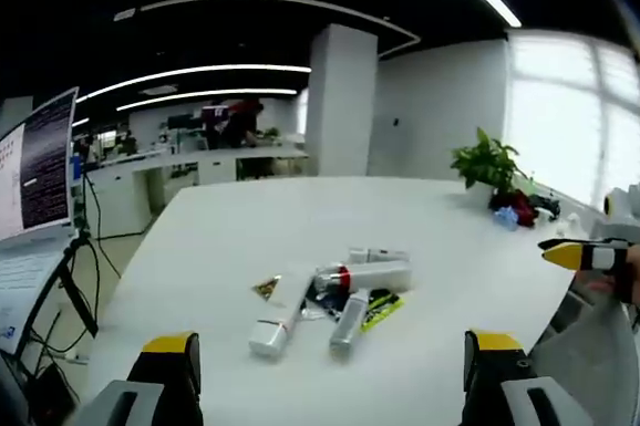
Reading the photo as a north-up map, which of the potted plant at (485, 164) or the white squeeze tube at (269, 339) would you reach first when walking in from its southern edge?
the white squeeze tube
Suppose the picture is drawn on a screen starting at its bottom row. Which shows up first, the potted plant or the white squeeze tube?
the white squeeze tube
Which direction should a lid resting on the white squeeze tube be shifted in the image to cover the potted plant instead, right or left?
right
Switching this landscape shot to portrait by rotating it 90 degrees to the left, is the potted plant below or above the white squeeze tube?
above
If a background remover erased everything farther away than the nearer of the white squeeze tube and the potted plant, would the white squeeze tube survive?
yes
Someone says the white squeeze tube is farther from the camera than the potted plant. Are they right?
no
